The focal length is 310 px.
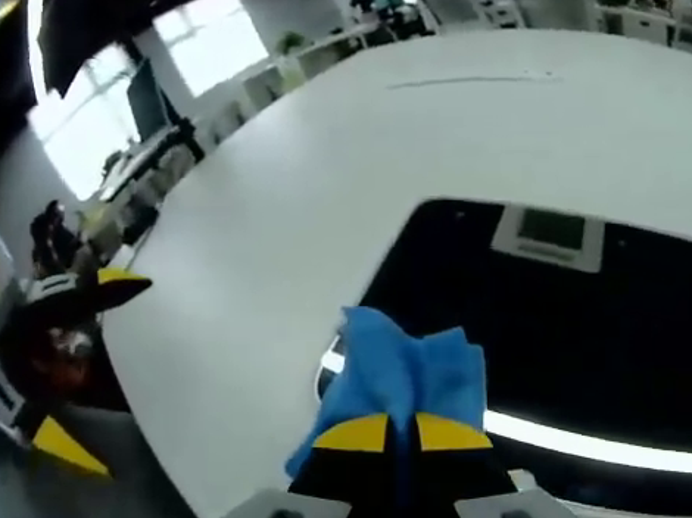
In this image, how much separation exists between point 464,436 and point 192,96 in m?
5.128

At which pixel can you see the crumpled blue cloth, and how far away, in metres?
(405, 365), 0.113 metres

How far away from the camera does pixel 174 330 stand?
0.840ft

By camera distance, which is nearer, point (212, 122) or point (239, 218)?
point (239, 218)

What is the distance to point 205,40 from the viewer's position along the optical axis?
11.831ft

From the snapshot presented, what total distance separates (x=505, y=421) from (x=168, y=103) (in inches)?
41.54

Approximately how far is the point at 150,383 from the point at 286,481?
0.173m

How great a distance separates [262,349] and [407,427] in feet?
0.405

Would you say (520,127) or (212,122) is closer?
(520,127)

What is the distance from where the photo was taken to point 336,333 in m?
0.179

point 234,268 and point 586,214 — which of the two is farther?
point 234,268

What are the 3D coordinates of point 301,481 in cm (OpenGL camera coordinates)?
(-1.4, -5.8, -6.6)

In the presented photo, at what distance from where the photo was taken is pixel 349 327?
13.4cm

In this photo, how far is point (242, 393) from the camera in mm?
177

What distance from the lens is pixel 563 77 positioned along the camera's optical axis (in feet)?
1.018

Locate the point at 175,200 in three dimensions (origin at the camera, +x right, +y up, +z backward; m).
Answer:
(-0.347, 0.120, -0.556)

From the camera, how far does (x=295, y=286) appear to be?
0.222m

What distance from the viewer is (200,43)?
11.772ft
